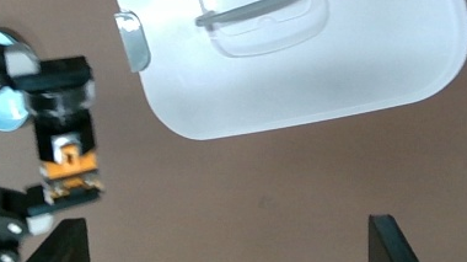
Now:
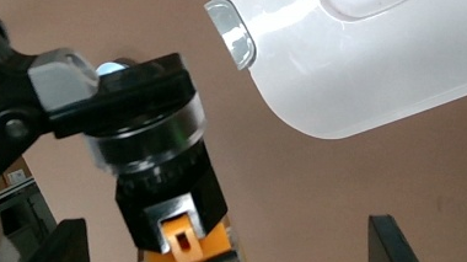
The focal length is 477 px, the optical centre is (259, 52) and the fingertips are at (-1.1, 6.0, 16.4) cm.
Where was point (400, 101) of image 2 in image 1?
[250, 120]
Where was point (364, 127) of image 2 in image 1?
[220, 134]
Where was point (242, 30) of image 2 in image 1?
[143, 43]
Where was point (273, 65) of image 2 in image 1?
[161, 74]
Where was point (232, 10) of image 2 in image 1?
[138, 25]
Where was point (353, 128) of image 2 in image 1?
[212, 133]
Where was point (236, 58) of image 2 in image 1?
[131, 62]
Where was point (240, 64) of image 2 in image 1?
[134, 68]
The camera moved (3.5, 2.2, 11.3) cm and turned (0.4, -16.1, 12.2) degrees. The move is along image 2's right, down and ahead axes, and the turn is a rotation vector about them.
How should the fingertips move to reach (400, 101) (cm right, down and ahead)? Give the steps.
In image 1: (250, 120)
Lens distortion: small, but the parallax is too slight for a reliable depth
Estimated depth: about 33.6 cm
Right of the camera = (x - centre x) * depth / focal length = (400 - 259) * 33.6 / 477 = 9.9 cm
Down from the camera = (y - centre y) * depth / focal length = (101 - 52) * 33.6 / 477 = 3.5 cm
Offset = (right, down, depth) - fingertips = (9.9, 3.5, 33.6) - (-1.1, 6.0, 16.4) = (11.0, -2.5, 17.2) cm
If I closed now, would that point be between the fingertips? no
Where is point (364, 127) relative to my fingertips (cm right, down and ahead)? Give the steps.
In image 1: (220, 134)
Lens distortion: small
Without the rotation = (220, 134) rotated by (-0.4, 16.1, -12.2) degrees = (374, 131)
Disparity in x = 374 - 364 = 10 px
Pixels from centre = 374 - 259 = 115 px
Depth = (focal length * move right - pixels from centre * move ahead) / disparity = (477 * 3.5 - 115 * 11.3) / 10 = (1669.5 - 1299.5) / 10 = 370 / 10 = 37.0 cm
Right of the camera = (x - centre x) * depth / focal length = (364 - 259) * 37.0 / 477 = 8.1 cm
Down from the camera = (y - centre y) * depth / focal length = (127 - 52) * 37.0 / 477 = 5.8 cm
Offset = (right, down, depth) - fingertips = (8.1, 5.8, 37.0) - (-1.1, 6.0, 16.4) = (9.2, -0.2, 20.6) cm
If I closed now, would that point be between the fingertips? no
